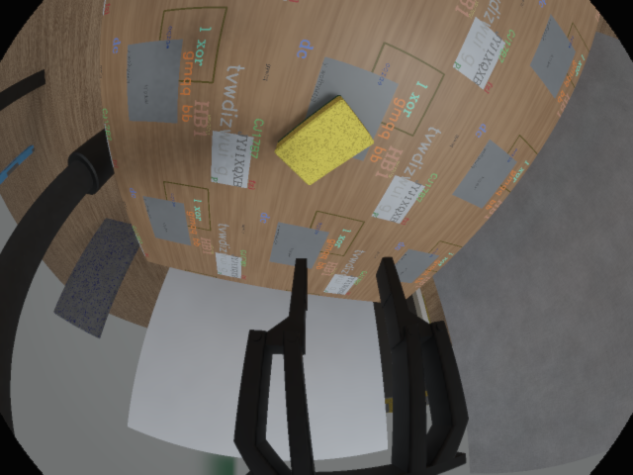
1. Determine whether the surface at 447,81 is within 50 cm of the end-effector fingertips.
yes
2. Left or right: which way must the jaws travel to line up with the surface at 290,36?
left
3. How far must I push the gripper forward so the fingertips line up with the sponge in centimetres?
approximately 14.6 cm
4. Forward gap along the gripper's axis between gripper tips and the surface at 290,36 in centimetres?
approximately 17.7 cm
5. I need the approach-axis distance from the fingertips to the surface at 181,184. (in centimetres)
approximately 17.7 cm
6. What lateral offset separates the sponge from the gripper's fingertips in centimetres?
left 0.6 cm
